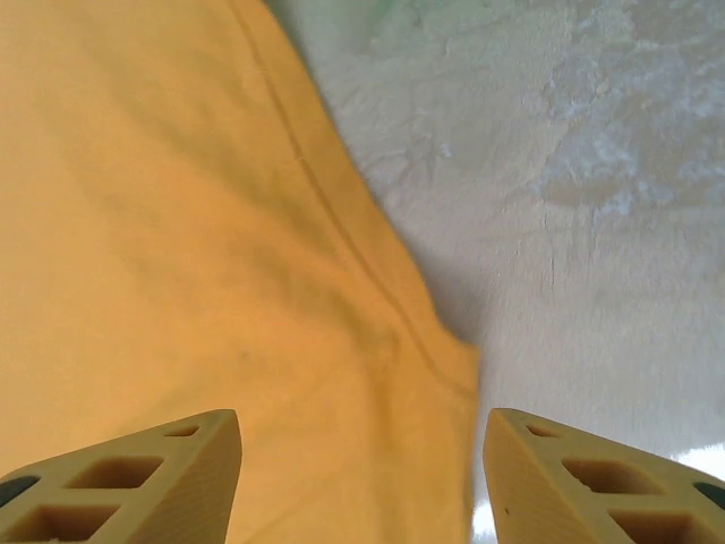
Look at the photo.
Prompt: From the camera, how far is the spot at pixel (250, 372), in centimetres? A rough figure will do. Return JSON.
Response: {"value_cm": 18}

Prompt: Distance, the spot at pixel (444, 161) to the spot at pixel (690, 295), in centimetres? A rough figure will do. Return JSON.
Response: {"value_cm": 8}

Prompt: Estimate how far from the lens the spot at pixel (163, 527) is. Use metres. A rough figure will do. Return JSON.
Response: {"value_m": 0.06}

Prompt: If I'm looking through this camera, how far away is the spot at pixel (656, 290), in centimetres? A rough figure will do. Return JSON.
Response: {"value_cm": 13}

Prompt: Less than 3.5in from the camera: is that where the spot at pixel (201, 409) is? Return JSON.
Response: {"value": false}

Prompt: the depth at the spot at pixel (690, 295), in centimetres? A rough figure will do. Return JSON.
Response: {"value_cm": 13}

